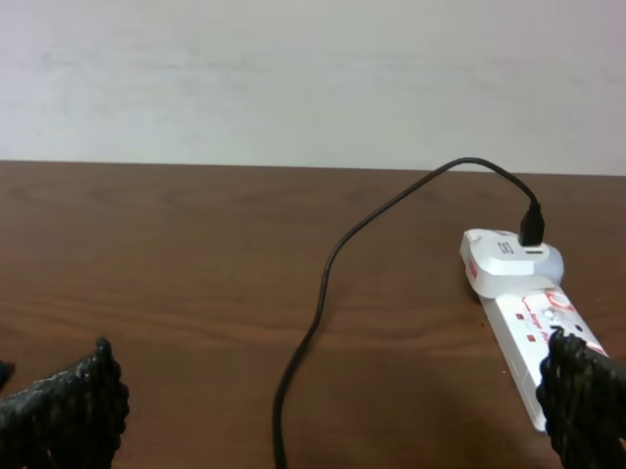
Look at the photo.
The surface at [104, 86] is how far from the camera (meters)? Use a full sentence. The surface at [104, 86] lies at roughly 0.582 meters from the camera.
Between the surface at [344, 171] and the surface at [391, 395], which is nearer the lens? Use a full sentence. Looking at the surface at [391, 395] and the surface at [344, 171], the camera sits closer to the surface at [391, 395].
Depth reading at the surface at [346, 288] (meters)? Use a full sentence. The range from the camera to the surface at [346, 288] is 0.389 meters.
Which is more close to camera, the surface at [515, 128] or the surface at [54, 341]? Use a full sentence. Of the surface at [515, 128] and the surface at [54, 341], the one in front from the camera's view is the surface at [54, 341].
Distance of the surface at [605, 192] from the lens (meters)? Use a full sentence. Relative to the camera, the surface at [605, 192] sits at a depth of 0.536 meters.
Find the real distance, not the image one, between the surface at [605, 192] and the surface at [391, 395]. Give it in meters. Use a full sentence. The distance separating the surface at [605, 192] and the surface at [391, 395] is roughly 0.443 meters.
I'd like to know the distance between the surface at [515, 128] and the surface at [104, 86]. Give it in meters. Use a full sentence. The vector from the surface at [515, 128] to the surface at [104, 86] has a length of 0.570 meters.
